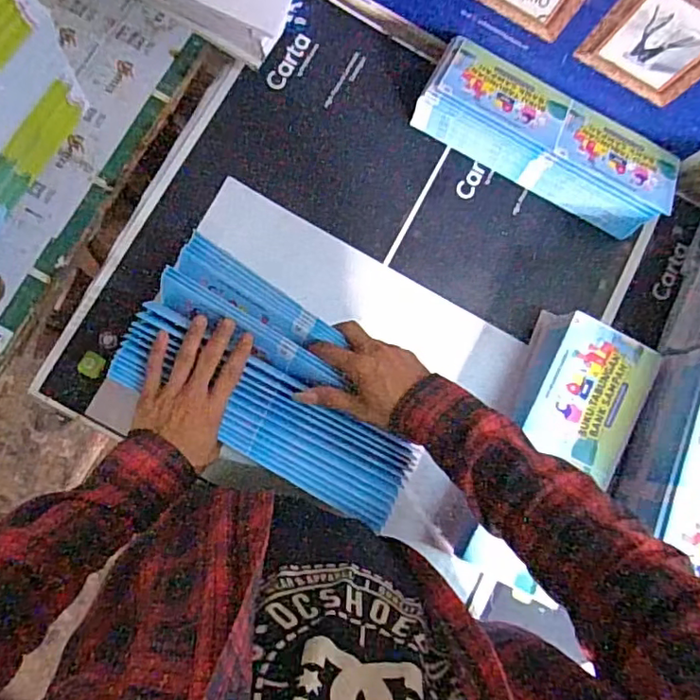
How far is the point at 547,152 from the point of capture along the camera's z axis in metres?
0.686

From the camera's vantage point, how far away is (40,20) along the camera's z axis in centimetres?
48.9

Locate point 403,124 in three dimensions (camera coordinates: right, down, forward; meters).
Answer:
(0.069, -0.294, 0.753)

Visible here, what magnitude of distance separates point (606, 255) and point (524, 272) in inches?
4.43

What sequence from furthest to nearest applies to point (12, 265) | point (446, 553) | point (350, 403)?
point (446, 553) > point (12, 265) > point (350, 403)

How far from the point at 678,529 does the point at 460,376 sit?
269 mm

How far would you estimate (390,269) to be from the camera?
2.315ft

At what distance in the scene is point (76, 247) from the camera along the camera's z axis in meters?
0.629

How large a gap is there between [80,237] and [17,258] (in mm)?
70

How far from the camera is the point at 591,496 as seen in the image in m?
0.451

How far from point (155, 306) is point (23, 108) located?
22.3 cm

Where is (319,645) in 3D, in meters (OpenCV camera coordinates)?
(-0.017, 0.157, 0.311)

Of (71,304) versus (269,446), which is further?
(71,304)

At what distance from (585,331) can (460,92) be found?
12.37 inches

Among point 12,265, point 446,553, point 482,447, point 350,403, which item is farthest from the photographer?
point 446,553

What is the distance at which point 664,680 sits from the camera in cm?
34.8

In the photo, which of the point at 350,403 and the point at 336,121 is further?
the point at 336,121

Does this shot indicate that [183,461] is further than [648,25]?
No

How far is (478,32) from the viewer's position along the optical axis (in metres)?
0.709

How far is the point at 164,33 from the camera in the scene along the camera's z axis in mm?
671

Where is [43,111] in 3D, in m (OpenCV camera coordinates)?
(-0.310, -0.241, 0.570)

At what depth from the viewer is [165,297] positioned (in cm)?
57.9

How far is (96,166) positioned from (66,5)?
0.667ft
